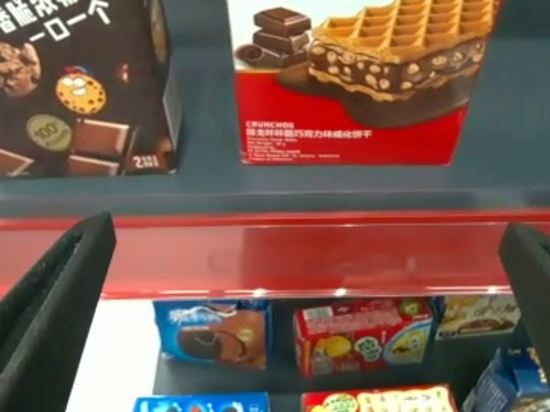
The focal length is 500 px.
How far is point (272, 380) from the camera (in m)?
0.555
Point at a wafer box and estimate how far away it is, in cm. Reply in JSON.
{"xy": [360, 53], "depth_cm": 17.8}
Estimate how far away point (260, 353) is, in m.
0.552
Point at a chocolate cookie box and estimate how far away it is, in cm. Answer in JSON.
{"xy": [46, 53], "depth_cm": 17.4}
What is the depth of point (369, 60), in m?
0.179
